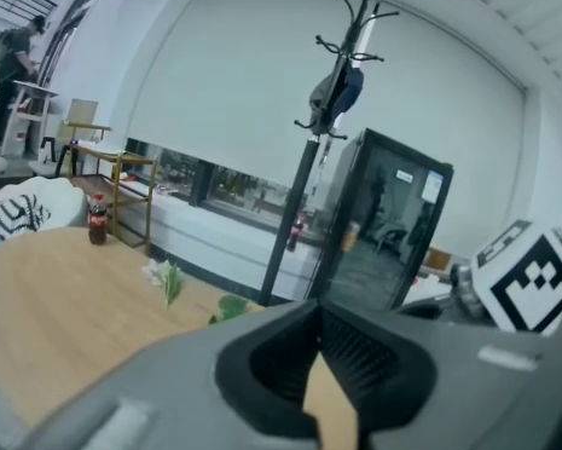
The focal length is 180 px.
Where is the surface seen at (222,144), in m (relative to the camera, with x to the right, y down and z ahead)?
(-0.405, -0.537, 1.160)

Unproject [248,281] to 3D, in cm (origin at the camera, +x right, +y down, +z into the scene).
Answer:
(-20.8, 35.4, 113.9)

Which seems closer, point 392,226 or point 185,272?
point 392,226

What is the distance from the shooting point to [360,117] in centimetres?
97.5

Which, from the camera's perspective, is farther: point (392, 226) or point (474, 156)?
point (474, 156)

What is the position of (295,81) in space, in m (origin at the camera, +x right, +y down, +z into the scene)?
(0.068, -0.937, 0.990)

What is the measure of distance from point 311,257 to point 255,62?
138.7cm

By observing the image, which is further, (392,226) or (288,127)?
(288,127)

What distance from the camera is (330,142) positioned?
1.060 metres

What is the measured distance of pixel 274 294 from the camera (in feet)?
3.669

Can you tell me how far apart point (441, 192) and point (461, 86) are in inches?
49.01

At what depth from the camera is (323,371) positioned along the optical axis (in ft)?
1.107

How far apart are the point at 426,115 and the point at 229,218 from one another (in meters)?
1.603

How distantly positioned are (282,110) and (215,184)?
2.526 feet

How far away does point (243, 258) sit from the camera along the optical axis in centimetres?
110.5

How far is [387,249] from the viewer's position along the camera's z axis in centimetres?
58.1

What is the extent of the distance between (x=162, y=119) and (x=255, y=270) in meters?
1.344

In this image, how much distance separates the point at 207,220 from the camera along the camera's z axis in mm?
1188

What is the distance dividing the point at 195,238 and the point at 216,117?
0.823 metres

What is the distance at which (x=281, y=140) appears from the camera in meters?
1.091

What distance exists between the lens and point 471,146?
841 millimetres
